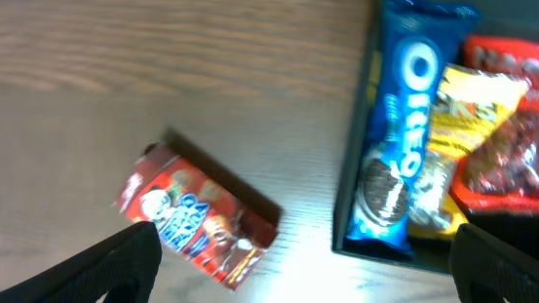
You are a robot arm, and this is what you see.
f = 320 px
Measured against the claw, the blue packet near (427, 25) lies right.
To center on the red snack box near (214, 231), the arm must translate left.
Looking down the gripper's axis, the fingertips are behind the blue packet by 14 cm.
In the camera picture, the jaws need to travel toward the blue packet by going up.
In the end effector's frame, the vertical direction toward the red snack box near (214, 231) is down.
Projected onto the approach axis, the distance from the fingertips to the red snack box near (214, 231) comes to 14 cm.
